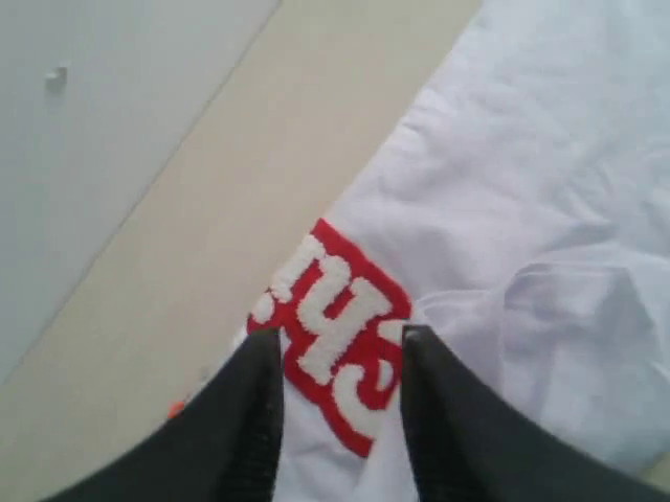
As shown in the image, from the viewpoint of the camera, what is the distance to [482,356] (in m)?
0.270

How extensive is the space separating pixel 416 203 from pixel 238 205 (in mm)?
181

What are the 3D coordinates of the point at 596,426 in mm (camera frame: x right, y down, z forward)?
(120, 91, 239)

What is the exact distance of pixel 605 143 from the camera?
0.273 m

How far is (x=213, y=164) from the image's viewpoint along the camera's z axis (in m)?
0.462

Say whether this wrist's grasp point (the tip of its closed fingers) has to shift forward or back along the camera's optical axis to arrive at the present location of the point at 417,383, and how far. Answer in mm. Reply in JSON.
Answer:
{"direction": "back", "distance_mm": 23}

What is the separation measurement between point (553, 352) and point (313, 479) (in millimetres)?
159

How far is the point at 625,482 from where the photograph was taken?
6.0cm

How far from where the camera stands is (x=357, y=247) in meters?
0.306

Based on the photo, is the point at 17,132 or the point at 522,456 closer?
the point at 522,456

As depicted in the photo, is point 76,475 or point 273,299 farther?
point 76,475

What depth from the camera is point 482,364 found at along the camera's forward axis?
26.9 cm

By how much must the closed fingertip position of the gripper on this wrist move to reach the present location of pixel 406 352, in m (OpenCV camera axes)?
(0.013, -0.007, -0.015)

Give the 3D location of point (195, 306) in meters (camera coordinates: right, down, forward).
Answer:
(-0.110, 0.063, 0.412)

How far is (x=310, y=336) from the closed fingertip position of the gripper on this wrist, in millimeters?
196

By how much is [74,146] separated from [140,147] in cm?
5.9

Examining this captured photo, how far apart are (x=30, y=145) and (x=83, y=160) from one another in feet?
0.143

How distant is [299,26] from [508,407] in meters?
0.436

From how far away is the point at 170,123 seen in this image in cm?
49.3

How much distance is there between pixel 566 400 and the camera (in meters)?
0.250

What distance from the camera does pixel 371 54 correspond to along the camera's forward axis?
402 mm

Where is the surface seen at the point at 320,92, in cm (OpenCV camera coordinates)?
(-1.0, -11.0, 41.8)

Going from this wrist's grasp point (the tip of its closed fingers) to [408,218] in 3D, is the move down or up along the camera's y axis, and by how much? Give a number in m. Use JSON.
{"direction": "up", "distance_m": 0.037}

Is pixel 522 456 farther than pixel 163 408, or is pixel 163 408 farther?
pixel 163 408

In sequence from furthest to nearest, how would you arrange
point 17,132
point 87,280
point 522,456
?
point 87,280 → point 17,132 → point 522,456

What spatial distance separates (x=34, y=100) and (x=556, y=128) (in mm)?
376

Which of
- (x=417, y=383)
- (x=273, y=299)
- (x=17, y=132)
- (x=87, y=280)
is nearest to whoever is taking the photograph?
(x=417, y=383)
